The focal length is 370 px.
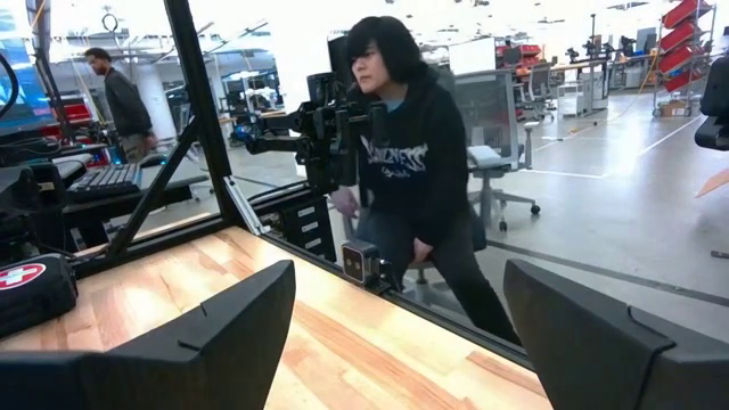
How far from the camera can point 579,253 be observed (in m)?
2.066

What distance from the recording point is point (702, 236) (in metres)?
2.069

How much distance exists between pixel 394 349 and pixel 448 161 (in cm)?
69.2

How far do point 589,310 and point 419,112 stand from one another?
36.11 inches

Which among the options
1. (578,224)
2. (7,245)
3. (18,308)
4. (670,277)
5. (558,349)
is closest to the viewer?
(558,349)

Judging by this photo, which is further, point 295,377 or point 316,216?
point 316,216

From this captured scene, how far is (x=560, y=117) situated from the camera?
16.376 ft

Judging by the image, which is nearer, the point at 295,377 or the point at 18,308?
the point at 295,377

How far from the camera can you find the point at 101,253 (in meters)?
0.662

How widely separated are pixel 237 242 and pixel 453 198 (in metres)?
0.577

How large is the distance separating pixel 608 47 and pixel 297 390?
5.388 meters

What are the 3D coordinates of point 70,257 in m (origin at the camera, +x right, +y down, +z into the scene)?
(-0.537, 0.090, 0.658)

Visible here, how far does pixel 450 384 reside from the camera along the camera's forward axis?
1.027 feet

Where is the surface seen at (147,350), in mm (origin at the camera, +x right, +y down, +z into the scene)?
(-34, 22, 57)

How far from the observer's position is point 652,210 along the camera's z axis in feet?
8.110

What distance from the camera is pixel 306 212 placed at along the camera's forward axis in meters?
0.892

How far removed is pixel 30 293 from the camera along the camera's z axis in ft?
1.600

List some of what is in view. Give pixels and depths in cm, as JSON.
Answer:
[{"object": "person", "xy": [416, 171], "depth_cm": 99.0}, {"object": "black first-aid pouch", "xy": [23, 284], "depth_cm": 49.1}]
